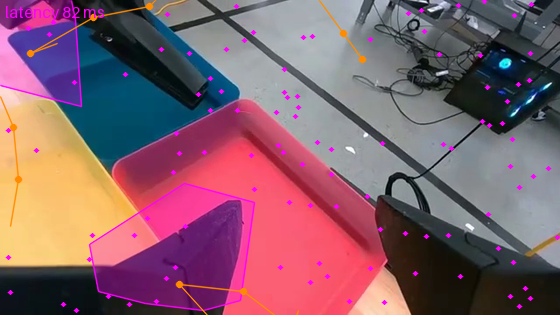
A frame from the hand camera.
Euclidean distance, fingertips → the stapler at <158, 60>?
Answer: The stapler at <158, 60> is located 30.6cm from the end effector's fingertips.
